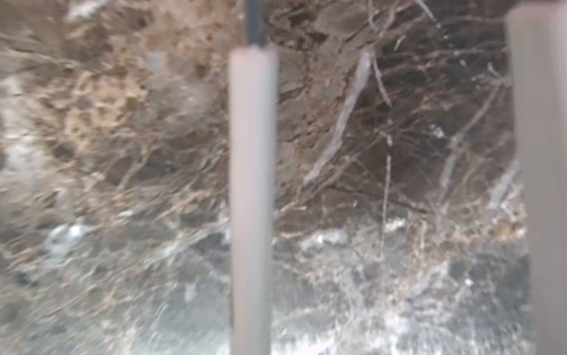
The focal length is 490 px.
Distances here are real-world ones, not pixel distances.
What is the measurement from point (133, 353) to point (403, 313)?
0.09m

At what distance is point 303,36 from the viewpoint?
0.503 ft

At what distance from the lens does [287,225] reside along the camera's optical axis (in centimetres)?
16.3

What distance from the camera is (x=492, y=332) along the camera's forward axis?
16.5 cm

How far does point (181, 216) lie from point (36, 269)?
0.186 ft

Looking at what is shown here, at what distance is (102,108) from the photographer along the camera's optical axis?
0.521 feet

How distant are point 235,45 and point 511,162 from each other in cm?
9.1

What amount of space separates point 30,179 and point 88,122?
0.03 m

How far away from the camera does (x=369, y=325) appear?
16.6 cm

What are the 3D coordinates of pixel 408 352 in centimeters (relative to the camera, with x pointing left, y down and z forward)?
(-4.0, 5.4, 16.7)

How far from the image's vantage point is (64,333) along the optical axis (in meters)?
0.17

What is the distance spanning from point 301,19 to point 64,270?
0.373 feet

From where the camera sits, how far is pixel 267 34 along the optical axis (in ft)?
0.50

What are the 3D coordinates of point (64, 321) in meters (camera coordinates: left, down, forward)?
(0.079, 0.048, 0.170)

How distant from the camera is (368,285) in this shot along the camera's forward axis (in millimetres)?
164

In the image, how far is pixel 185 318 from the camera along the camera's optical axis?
168 millimetres

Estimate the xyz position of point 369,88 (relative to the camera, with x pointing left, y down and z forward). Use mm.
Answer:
(-26, -25, 155)

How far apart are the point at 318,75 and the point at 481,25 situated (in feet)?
0.16
